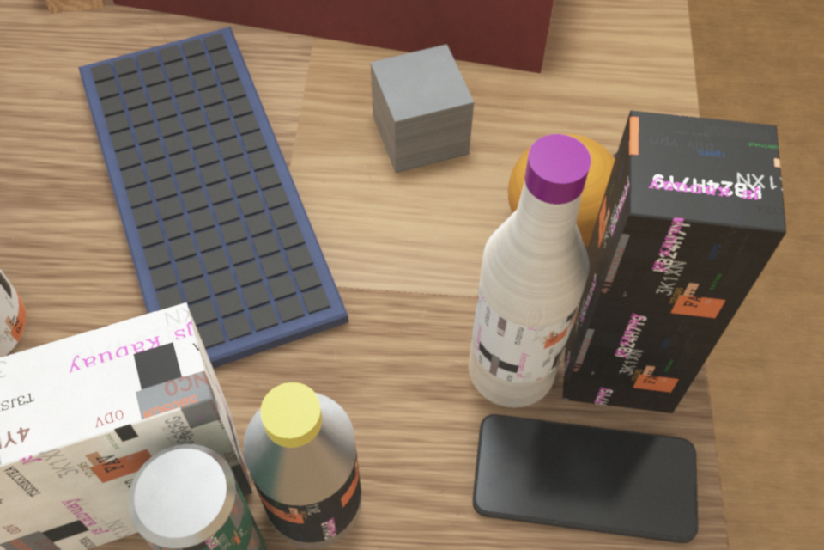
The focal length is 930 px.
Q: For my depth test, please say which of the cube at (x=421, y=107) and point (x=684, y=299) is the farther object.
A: cube at (x=421, y=107)
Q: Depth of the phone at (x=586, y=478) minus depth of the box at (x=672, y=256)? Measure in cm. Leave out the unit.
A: 12.6
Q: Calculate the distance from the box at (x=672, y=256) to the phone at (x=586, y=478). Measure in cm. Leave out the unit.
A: 18.9
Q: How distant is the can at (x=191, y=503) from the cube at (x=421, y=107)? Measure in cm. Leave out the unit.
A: 34.6
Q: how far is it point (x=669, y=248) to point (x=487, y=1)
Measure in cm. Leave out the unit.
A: 34.2
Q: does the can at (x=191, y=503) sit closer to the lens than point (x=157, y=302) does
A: yes
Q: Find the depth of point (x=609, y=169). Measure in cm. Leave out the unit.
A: 64.6
